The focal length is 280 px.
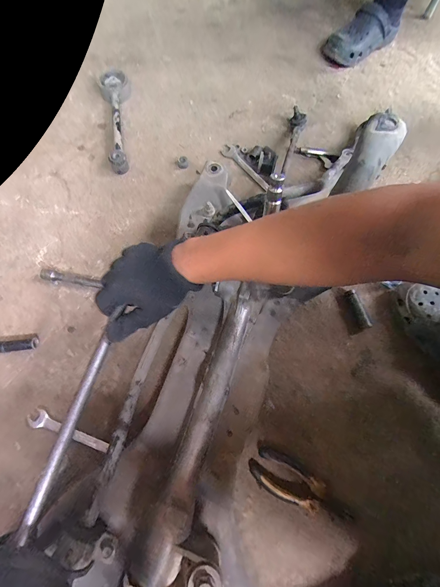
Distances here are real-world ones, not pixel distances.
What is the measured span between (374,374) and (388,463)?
0.454ft

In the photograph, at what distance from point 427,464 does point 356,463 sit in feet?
0.346

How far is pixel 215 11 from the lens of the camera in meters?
0.802

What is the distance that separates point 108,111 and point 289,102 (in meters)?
0.451

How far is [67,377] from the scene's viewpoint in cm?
48.3

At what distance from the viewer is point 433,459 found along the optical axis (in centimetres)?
44.5

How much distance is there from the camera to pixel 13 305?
518 millimetres

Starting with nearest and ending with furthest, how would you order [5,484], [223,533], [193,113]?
[223,533]
[5,484]
[193,113]

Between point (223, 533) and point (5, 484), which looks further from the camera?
point (5, 484)

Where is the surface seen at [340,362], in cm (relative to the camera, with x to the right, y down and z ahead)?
(22.1, 12.5, 51.4)

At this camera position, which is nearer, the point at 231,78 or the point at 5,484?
the point at 5,484

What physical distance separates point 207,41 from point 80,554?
1.169m

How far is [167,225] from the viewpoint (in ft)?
1.948

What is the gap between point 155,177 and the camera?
0.634 metres

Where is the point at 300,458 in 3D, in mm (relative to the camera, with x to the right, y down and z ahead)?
(131, 268, 458)

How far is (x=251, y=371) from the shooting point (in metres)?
0.433

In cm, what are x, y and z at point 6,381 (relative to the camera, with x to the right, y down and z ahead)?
(-36.0, 14.7, 47.3)

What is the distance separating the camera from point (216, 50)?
82.1cm

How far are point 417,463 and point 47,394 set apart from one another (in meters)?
0.608

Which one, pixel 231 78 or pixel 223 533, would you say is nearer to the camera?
pixel 223 533

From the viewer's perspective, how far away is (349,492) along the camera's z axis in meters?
0.438

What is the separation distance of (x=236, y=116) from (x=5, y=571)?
2.754 feet

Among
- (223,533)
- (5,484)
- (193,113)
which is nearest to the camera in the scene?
(223,533)
